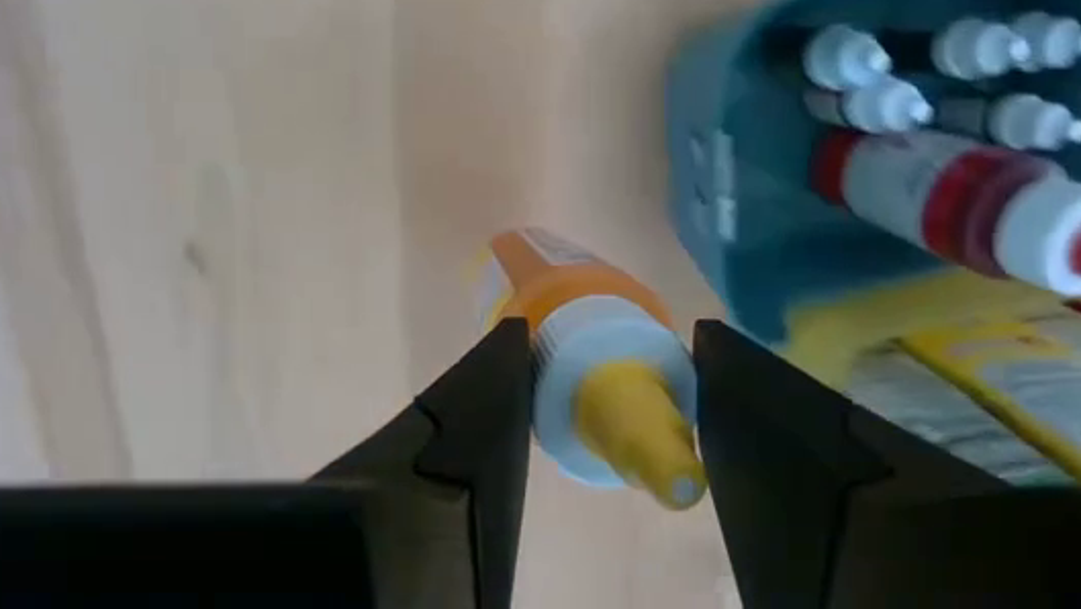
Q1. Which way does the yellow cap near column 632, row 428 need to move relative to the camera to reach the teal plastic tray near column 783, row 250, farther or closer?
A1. farther

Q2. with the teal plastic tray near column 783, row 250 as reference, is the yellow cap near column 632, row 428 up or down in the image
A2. down

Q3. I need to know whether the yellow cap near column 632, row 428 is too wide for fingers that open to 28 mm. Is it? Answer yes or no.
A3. No

